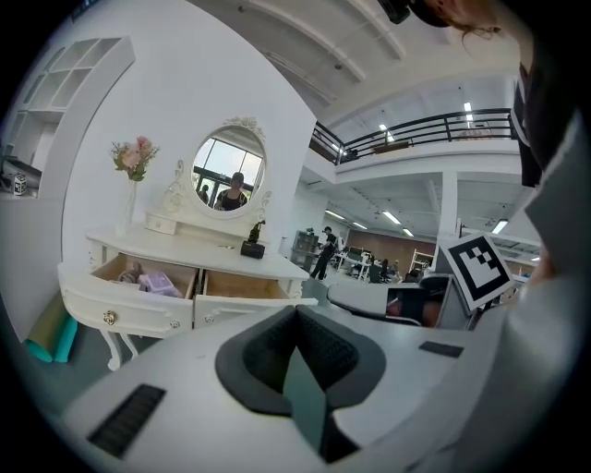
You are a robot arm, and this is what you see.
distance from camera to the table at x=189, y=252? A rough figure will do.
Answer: about 18 inches
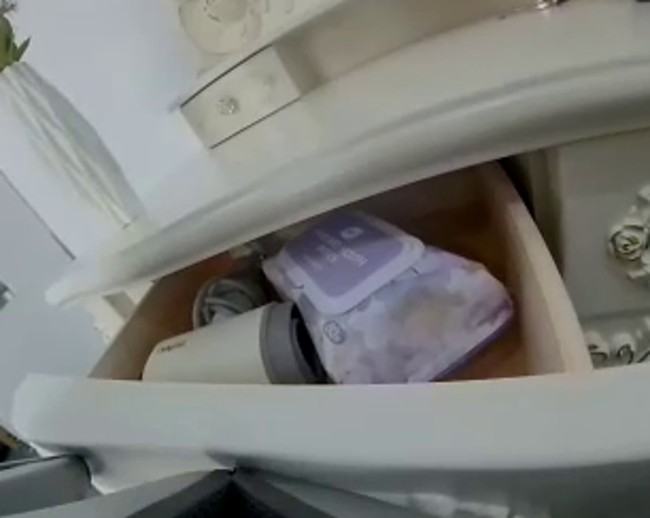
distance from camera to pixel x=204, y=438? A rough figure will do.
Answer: about 4 inches
